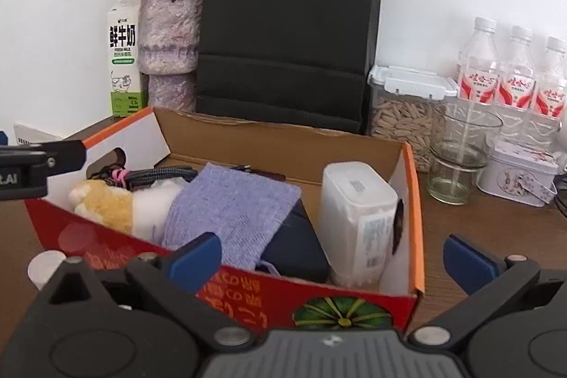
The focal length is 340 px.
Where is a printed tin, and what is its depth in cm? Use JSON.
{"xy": [519, 173], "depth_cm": 40.3}
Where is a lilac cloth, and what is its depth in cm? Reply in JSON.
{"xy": [237, 209], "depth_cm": 26.4}
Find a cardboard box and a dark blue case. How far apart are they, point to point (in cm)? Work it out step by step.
Cardboard box: pixel (287, 154), depth ≈ 39.9 cm
Dark blue case: pixel (296, 246), depth ≈ 24.1 cm
Difference across the image ≈ 7.2 cm
Depth difference = 39.9 - 24.1 = 15.8 cm
Straight-line distance = sqrt(difference across the image^2 + depth difference^2) = sqrt(7.2^2 + 15.8^2) = 17.4 cm
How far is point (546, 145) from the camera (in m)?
0.46
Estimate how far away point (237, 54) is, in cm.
46.1
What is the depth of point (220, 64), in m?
0.47
